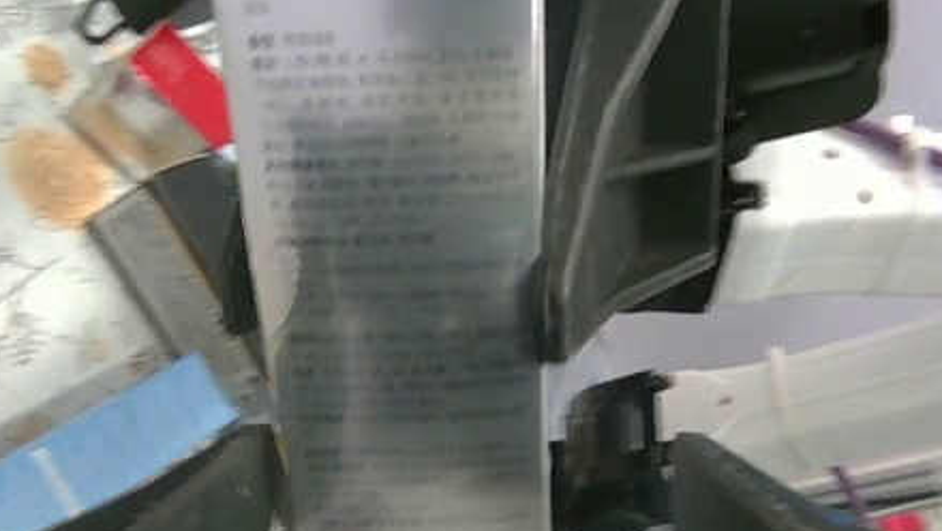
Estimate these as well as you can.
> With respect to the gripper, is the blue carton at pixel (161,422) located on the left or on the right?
left
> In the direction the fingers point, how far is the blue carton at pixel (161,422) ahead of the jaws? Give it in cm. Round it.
10
